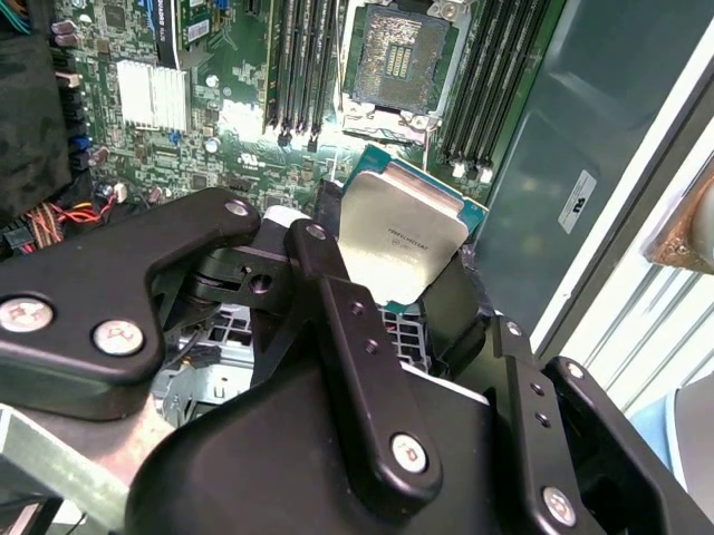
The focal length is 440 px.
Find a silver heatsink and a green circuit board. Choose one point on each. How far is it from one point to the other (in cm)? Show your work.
Silver heatsink: at (152, 91), depth ≈ 29.6 cm
Green circuit board: at (154, 161), depth ≈ 33.3 cm
Gap across the image ≈ 4.1 cm
Depth gap = 33.3 − 29.6 = 3.7 cm
Straight-line distance = √(gap across the image² + depth gap²) = √(4.1² + 3.7²) = 5.5 cm
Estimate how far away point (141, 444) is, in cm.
6.1
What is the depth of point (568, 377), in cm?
10.8
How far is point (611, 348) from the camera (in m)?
0.459
